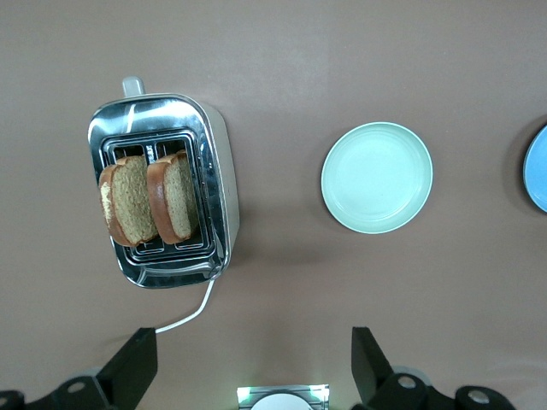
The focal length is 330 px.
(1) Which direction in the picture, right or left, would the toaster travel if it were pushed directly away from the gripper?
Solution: left
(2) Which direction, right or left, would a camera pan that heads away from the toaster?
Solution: right
